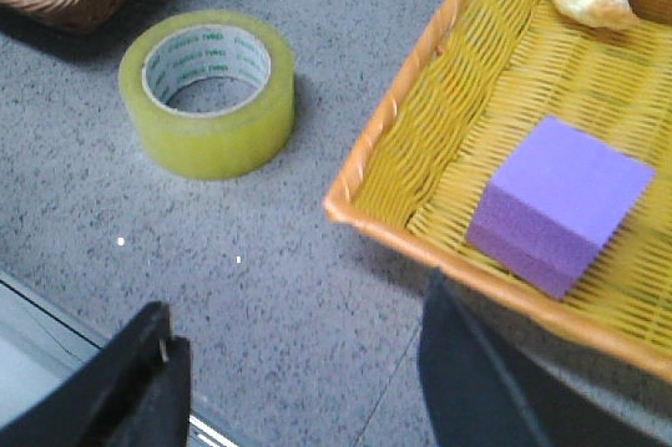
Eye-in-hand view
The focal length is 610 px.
[request] how much further forward from the jaw tips to the purple block
[reply] 6.9 in
[request] Say whether the arm needs to shift left or right to align with the purple block.
[reply] right
